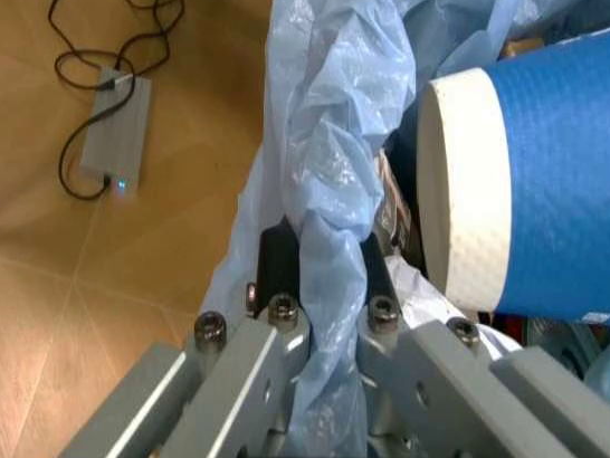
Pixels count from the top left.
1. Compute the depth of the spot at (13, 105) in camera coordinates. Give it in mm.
approximately 865 mm
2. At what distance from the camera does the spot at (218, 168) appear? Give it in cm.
approximately 105.2 cm
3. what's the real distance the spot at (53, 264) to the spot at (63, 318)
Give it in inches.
approximately 4.0 in
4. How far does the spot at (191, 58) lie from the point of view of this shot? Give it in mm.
approximately 1158 mm
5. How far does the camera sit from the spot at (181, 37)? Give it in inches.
approximately 46.1 in
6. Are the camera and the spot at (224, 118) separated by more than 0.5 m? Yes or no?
yes
